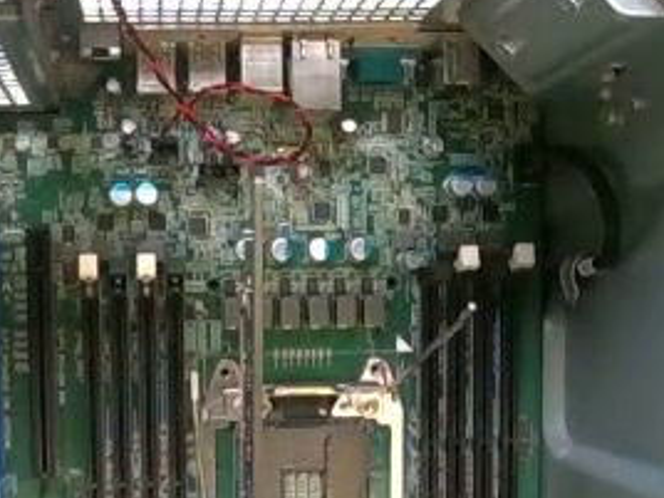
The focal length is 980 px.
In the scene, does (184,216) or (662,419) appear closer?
(662,419)

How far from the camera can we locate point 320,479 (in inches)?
14.24

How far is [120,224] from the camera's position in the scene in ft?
1.166

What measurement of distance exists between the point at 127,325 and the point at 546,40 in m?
0.166

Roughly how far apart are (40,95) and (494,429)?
0.673 feet

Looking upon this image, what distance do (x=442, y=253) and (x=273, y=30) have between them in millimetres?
103

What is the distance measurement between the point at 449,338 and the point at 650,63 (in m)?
0.122

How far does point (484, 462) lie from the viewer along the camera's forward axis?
37.3 cm

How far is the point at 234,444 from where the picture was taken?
357mm

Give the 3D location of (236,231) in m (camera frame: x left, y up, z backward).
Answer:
(0.036, 0.006, -0.364)

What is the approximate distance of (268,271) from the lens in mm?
365

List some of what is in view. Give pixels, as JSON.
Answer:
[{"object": "ram", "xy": [253, 380]}]

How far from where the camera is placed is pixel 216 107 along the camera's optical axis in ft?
1.196

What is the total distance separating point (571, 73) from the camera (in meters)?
0.310

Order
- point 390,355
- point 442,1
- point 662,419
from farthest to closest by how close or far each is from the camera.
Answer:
point 390,355 → point 442,1 → point 662,419

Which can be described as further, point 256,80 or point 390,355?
point 390,355

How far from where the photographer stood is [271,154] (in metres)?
0.368

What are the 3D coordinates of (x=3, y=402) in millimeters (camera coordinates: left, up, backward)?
(120, -55, -342)
